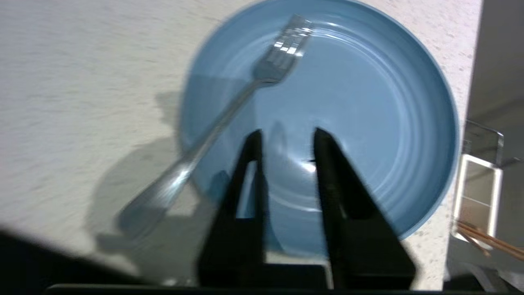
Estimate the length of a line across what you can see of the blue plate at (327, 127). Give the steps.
Physical span ≈ 18.7 cm
Opposite edges: (181, 127), (457, 127)
Apparent span = 457 − 181 = 276 px
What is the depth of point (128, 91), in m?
0.20
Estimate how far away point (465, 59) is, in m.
0.23
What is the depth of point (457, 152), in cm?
17.6
